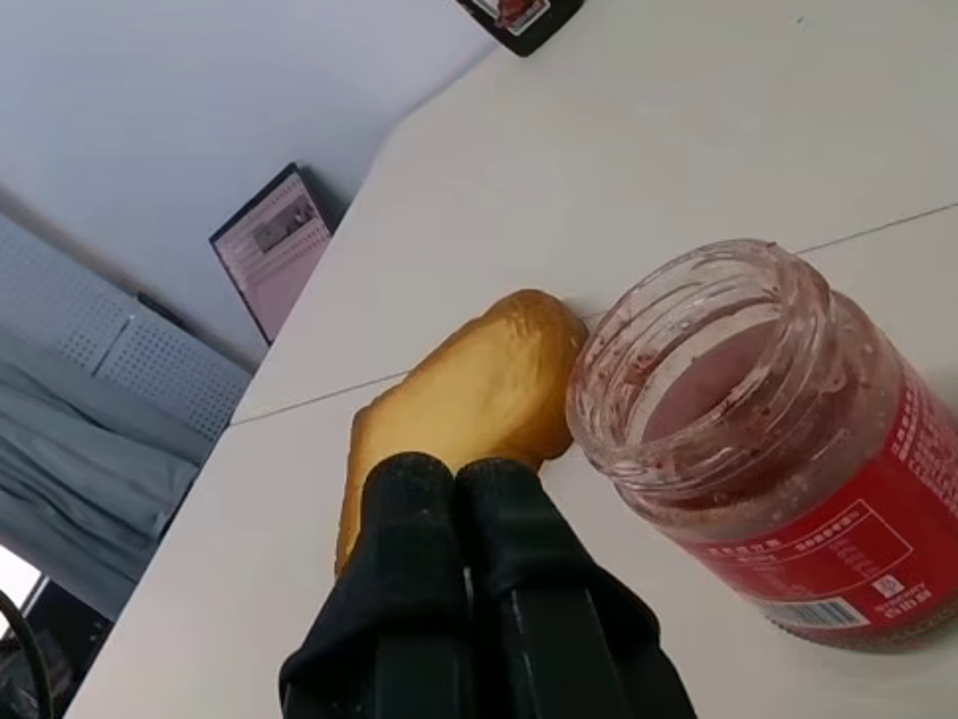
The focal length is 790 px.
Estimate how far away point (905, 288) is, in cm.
21.4
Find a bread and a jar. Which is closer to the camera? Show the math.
Bread: at (485, 393), depth ≈ 32.5 cm
Jar: at (749, 412), depth ≈ 13.3 cm
Depths: 13.3 < 32.5
Closer to the camera: jar
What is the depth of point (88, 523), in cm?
134.5
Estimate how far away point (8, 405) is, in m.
1.299
